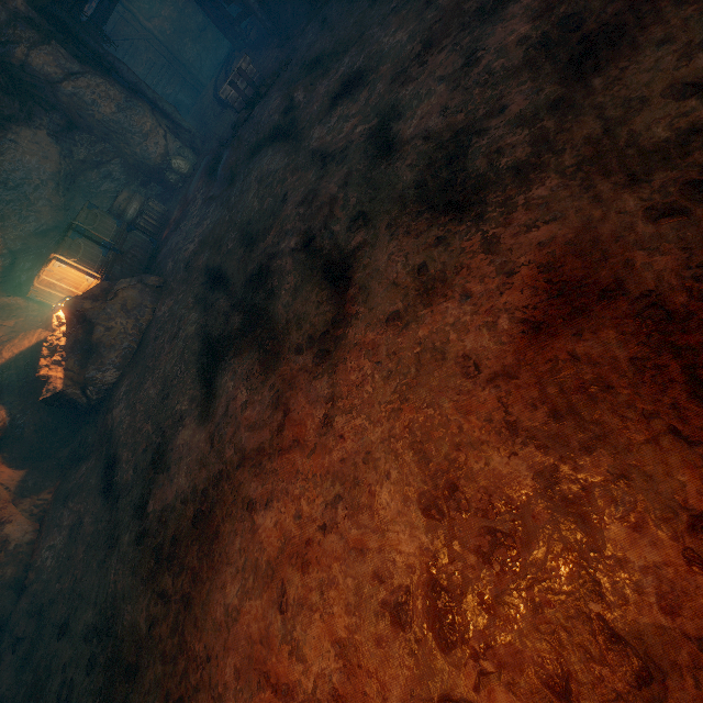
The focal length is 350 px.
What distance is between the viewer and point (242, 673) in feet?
8.40

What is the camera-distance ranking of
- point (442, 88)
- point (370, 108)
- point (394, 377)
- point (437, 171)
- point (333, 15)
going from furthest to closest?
point (333, 15), point (370, 108), point (442, 88), point (437, 171), point (394, 377)

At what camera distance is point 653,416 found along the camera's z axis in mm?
1673

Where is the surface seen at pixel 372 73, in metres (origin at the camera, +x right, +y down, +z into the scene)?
(0.33, -4.30, 5.43)

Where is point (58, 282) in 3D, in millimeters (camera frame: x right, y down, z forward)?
(-6988, -1639, 8391)

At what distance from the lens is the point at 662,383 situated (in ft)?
5.54

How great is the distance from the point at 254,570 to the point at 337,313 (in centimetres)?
242

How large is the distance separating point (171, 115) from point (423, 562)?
13840 millimetres

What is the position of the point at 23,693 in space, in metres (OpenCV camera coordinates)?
(-4.25, 4.43, 4.55)

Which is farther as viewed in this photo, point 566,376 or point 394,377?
point 394,377

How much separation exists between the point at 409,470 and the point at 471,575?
0.68 metres

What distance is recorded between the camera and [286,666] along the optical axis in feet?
7.58

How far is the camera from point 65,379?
7.31 m

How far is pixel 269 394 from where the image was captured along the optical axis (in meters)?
3.81

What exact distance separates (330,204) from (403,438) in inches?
127

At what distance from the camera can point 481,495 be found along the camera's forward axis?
2.02 metres

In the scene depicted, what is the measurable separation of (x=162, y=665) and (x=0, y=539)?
497cm

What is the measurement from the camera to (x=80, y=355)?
7520 mm

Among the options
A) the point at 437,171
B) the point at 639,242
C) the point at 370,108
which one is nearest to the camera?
the point at 639,242

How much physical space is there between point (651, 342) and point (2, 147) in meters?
14.1

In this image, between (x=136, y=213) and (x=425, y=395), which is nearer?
(x=425, y=395)

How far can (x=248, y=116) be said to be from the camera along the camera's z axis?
8.83m
